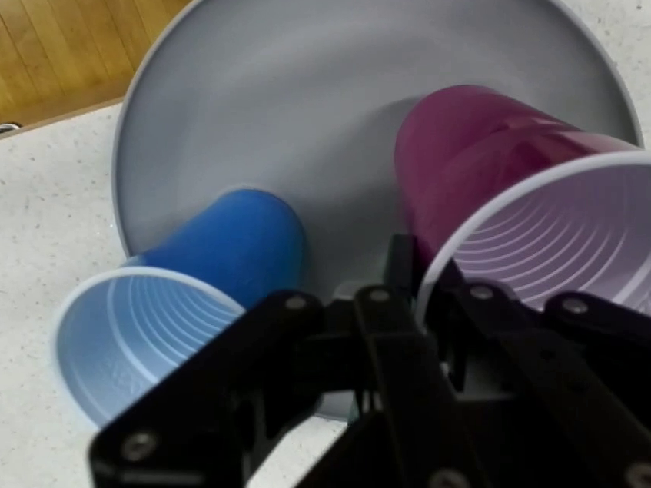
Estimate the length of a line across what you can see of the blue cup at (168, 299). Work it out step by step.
Actual size ~ 13.3 cm
Endpoints: (59, 379), (291, 211)
Size in the image = sqrt((291 - 59)**2 + (379 - 211)**2) = 286 px
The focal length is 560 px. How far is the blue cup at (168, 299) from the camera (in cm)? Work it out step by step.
Depth = focal length * actual size / size in the image = 560 * 13.3 / 286 = 26.0 cm
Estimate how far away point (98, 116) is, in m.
0.300
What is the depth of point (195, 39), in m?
0.264
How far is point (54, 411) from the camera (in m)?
0.395
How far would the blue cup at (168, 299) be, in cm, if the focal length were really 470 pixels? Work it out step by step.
Depth = focal length * actual size / size in the image = 470 * 13.3 / 286 = 21.9 cm
